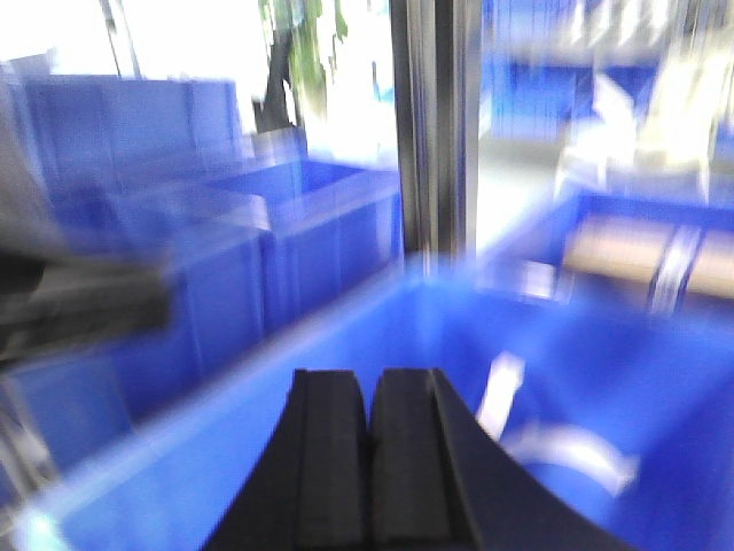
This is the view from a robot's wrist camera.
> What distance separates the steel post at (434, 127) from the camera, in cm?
86.1
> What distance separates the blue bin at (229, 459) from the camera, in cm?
40.1
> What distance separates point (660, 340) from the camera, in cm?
48.7
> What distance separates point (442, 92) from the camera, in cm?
83.7
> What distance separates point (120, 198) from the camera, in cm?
88.4
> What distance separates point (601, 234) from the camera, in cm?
86.2
